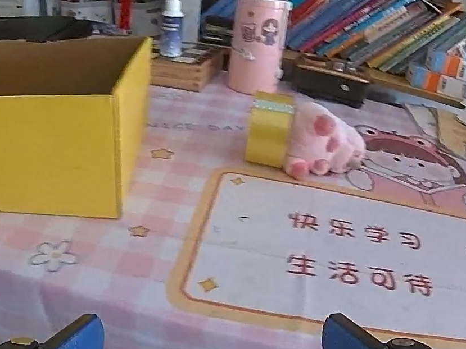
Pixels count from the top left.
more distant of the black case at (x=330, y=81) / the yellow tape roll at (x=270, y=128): black case
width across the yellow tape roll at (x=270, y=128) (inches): 1.7
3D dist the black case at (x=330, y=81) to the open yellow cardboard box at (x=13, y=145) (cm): 52.4
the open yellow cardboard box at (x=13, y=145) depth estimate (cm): 32.3
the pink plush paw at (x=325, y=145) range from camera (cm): 42.9
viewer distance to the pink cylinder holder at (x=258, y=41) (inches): 23.8
